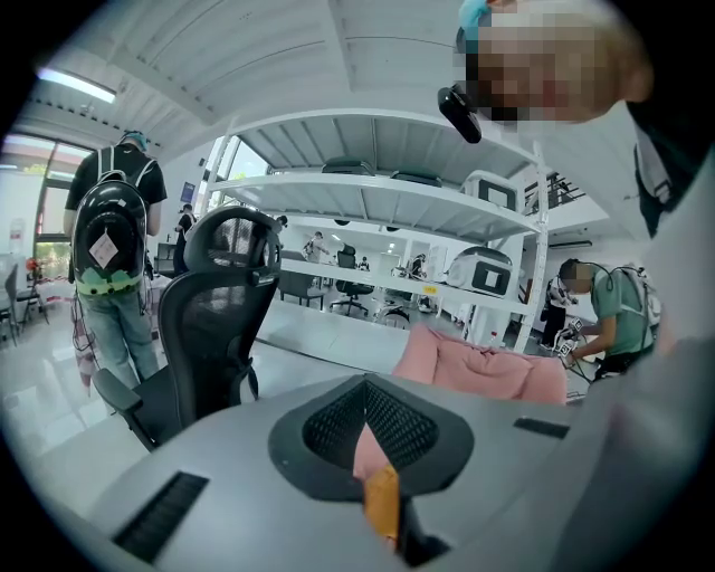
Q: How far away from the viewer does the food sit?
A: No food visible
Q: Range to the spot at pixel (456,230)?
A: 106.9 cm
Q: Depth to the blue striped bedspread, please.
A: No blue striped bedspread in this image
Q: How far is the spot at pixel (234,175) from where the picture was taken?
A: 354.2 cm
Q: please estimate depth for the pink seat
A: 48.7 cm
